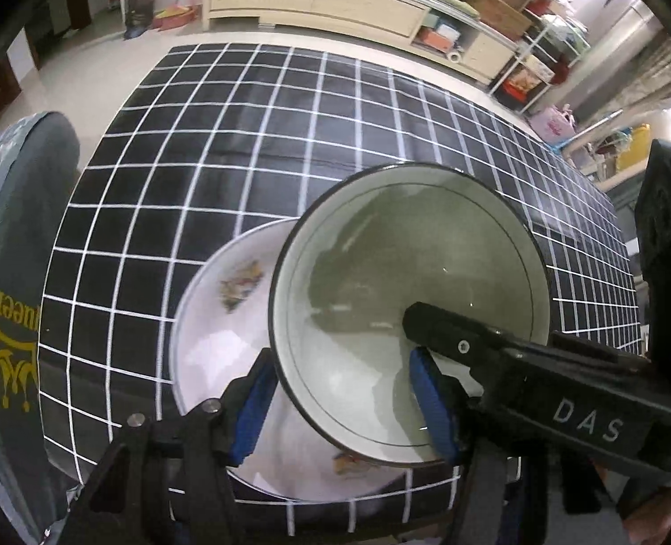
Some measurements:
Operator: Compute the depth of the spot at pixel (444,491) in camera coordinates.
1. 17.6 cm 2. 9.1 cm
Robot: 1.
Operator: Is the spot at pixel (498,98) farther from the camera than the spot at pixel (371,161)?
1. Yes 2. No
Robot: 1.
Operator: What depth does the camera see the spot at pixel (218,243) at?
1. 11.2 cm 2. 19.9 cm
Robot: 2.
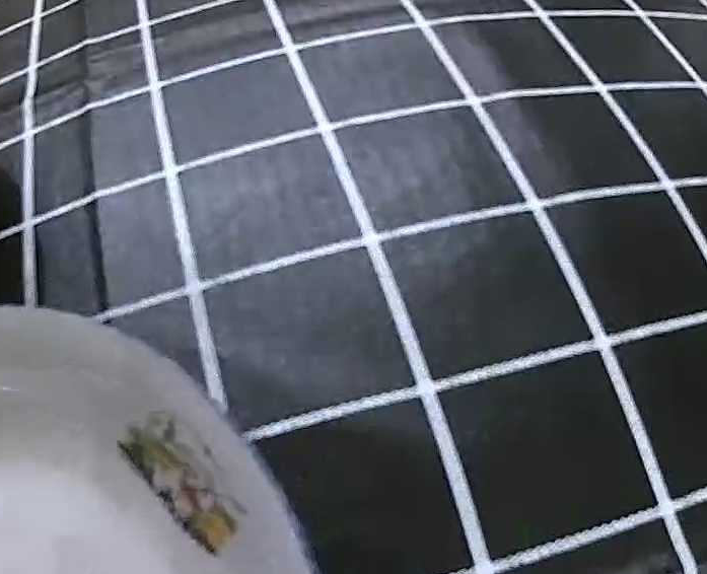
Operator: Compute the depth of the spot at pixel (488,59) in camera coordinates.
1. 47.7 cm 2. 23.0 cm
Robot: 2.
Operator: Is the spot at pixel (368,564) farther from the camera than the spot at pixel (99,116)?
1. Yes 2. No
Robot: 2.
Operator: What depth does the camera see the spot at pixel (373,472) at?
1. 25.3 cm 2. 15.2 cm
Robot: 2.
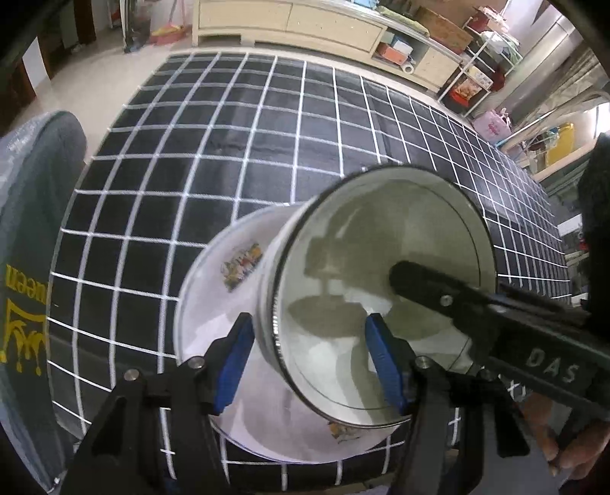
Operator: Compute the depth of the spot at pixel (166,198) in camera coordinates.
1. 35.2 cm 2. 68.7 cm 3. 18.0 cm
Robot: 3.
Operator: Is the spot at pixel (310,436) farther from the camera than the spot at pixel (140,93)?
1. Yes 2. No
Robot: 2.
Operator: What depth does the camera see the spot at pixel (179,346) at?
1. 17.4 cm 2. 10.9 cm
Robot: 2.
